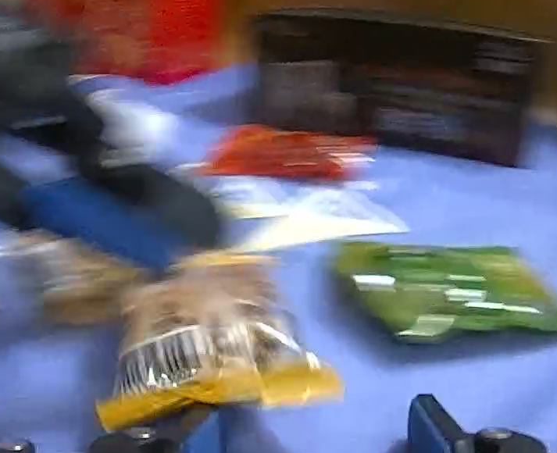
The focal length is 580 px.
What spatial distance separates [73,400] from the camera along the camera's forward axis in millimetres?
151

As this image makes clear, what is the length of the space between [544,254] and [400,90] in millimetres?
158

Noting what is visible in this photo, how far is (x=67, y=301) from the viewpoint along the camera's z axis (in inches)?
7.39

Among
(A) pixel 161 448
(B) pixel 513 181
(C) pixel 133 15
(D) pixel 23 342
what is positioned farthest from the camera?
(C) pixel 133 15

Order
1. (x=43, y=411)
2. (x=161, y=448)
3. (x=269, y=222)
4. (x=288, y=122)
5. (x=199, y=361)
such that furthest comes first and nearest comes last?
(x=288, y=122), (x=269, y=222), (x=43, y=411), (x=199, y=361), (x=161, y=448)

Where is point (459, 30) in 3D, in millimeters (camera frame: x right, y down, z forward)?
(102, -115, 308)

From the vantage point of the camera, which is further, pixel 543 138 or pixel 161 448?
pixel 543 138

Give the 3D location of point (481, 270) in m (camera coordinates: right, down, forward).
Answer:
(0.070, 0.015, 0.191)

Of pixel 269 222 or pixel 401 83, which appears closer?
pixel 269 222

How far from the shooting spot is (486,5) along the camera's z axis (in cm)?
46.5

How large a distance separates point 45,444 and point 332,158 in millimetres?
218

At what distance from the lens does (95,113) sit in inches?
4.70

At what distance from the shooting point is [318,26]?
0.343 metres

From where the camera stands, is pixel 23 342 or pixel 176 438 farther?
pixel 23 342

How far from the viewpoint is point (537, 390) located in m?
0.143

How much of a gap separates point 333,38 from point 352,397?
0.821 ft

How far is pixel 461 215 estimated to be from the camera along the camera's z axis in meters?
0.242

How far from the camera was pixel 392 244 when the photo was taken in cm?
21.3

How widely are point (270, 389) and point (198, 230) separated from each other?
0.157 feet

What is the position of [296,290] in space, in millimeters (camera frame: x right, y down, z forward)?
(6, 22, 199)

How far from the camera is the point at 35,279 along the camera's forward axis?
0.209 m

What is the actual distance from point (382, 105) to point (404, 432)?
9.43 inches

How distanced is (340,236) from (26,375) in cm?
12.9
